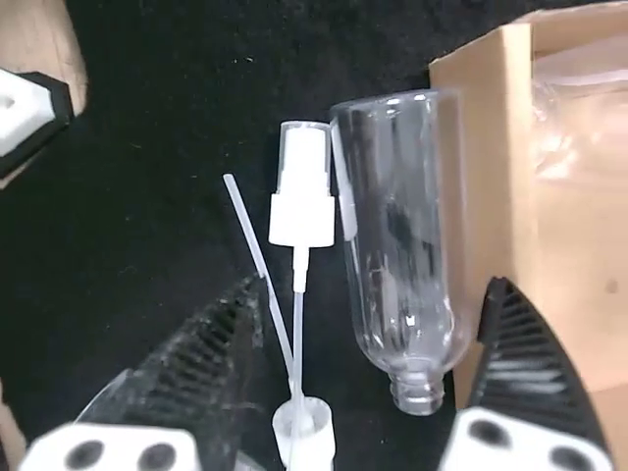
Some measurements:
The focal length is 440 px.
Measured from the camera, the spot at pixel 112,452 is 7.4 cm away.
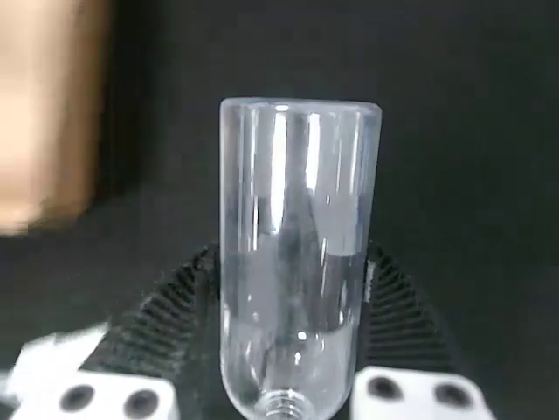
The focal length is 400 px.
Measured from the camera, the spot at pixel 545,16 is 21.5 cm away.
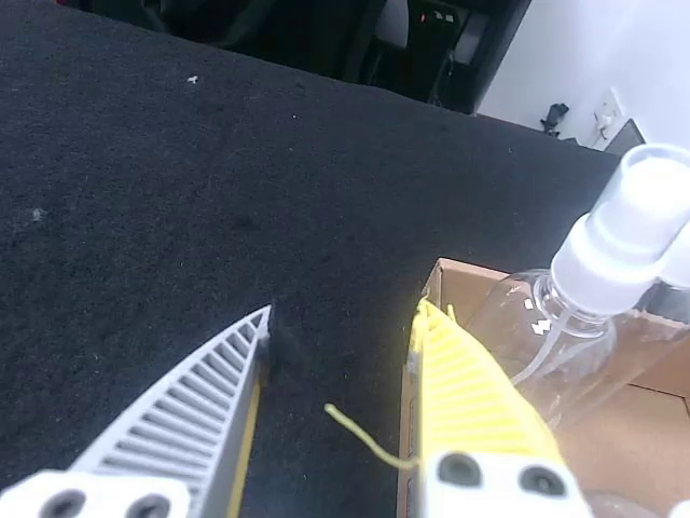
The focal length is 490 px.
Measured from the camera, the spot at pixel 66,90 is 31.8 cm away.
